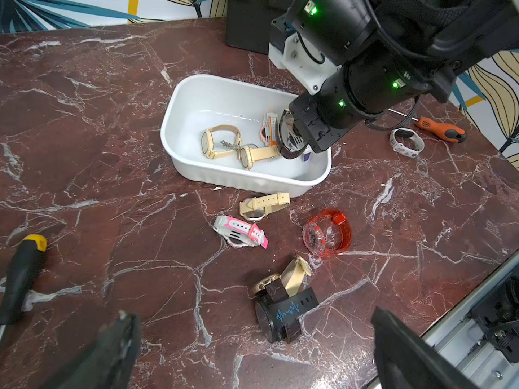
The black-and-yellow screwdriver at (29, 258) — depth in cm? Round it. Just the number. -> 27
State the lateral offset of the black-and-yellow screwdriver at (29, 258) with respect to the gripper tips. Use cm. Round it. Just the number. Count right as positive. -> -25
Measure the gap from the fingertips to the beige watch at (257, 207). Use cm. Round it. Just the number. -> 25
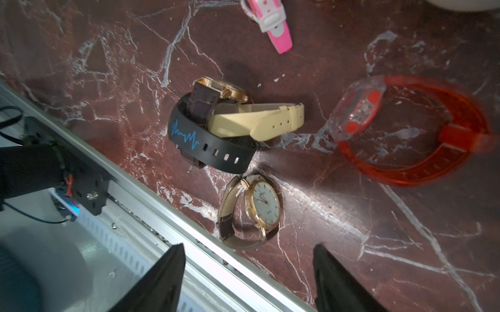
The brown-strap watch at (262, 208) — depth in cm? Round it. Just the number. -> 14
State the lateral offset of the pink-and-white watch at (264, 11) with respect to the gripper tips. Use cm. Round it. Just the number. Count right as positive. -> 1
